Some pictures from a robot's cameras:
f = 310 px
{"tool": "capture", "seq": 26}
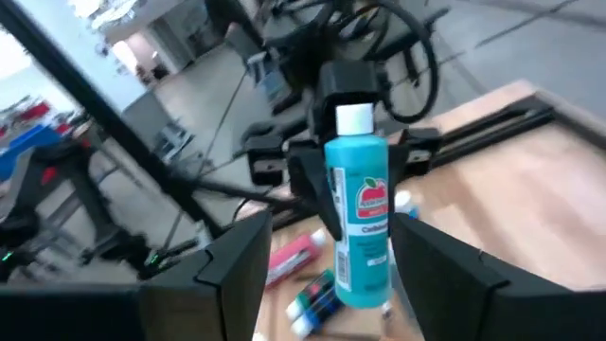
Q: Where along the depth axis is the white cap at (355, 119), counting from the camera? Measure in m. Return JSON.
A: {"result_m": 0.23}
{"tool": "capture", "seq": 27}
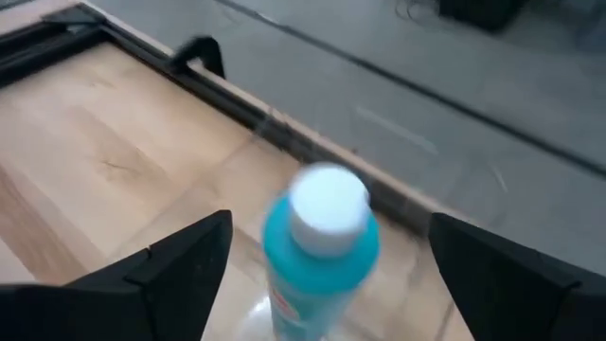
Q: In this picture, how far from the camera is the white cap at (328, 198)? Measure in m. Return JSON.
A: {"result_m": 0.11}
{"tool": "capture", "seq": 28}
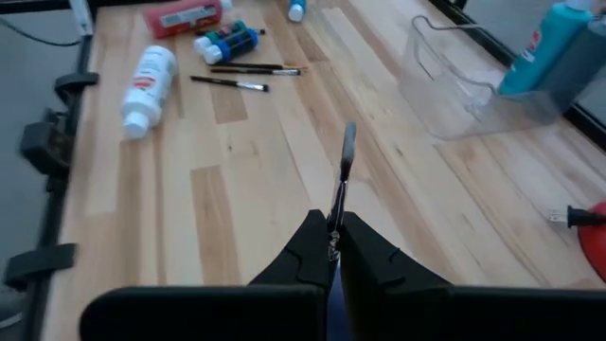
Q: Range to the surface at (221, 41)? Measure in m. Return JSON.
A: {"result_m": 0.52}
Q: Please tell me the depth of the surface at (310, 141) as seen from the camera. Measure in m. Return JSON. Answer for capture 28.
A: {"result_m": 0.43}
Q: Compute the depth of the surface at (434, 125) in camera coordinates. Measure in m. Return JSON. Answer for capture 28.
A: {"result_m": 0.46}
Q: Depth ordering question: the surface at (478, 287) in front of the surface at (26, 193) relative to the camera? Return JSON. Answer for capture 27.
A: {"result": true}
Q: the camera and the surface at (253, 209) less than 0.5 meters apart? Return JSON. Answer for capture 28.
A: {"result": true}
